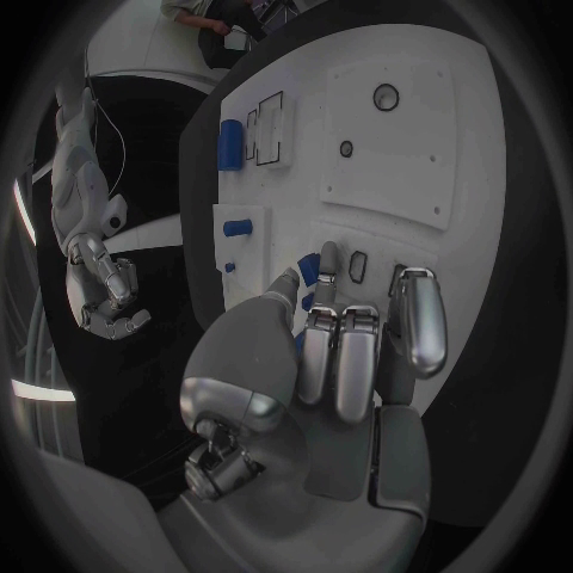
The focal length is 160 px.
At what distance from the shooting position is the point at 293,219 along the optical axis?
18.2cm

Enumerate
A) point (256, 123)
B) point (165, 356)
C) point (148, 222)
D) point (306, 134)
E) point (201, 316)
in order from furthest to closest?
point (165, 356), point (148, 222), point (201, 316), point (256, 123), point (306, 134)

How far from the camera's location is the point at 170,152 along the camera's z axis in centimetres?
94.9

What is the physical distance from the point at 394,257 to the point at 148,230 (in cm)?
148.0

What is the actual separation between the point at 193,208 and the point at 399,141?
47.6 cm

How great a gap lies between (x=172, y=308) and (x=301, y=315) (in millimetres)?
1391

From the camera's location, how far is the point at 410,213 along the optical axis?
0.321 ft

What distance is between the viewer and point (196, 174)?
34.8 centimetres

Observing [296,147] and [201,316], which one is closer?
[296,147]

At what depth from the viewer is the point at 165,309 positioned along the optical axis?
1.103 metres

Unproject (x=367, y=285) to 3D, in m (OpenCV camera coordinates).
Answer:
(0.070, -0.002, 0.136)

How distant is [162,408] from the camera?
0.964 meters

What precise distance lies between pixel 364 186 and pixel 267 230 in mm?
127

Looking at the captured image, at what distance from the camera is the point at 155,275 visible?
103.5 centimetres

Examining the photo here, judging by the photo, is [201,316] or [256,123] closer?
[256,123]

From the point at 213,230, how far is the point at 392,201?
342 millimetres

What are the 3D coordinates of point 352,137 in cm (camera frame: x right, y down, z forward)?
(5.4, -10.3, 11.0)

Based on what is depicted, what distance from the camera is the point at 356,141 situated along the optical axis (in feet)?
0.357

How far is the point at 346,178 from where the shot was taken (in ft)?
0.407

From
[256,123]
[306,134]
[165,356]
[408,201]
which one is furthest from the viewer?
[165,356]

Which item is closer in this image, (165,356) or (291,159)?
(291,159)

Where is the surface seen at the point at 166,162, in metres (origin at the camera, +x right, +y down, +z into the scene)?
(-1.003, -0.821, 0.954)

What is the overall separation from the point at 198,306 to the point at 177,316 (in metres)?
0.932
